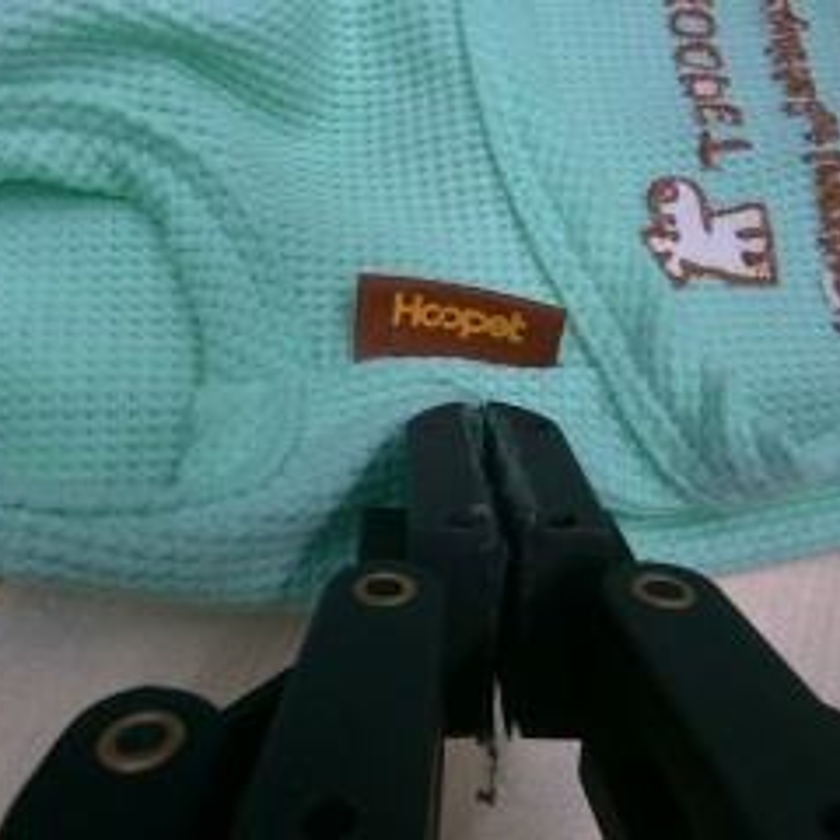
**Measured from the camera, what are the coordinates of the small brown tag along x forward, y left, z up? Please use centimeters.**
[9.9, -0.2, 1.3]

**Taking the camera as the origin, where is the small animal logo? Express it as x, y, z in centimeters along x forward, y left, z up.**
[11.2, -4.4, 2.6]

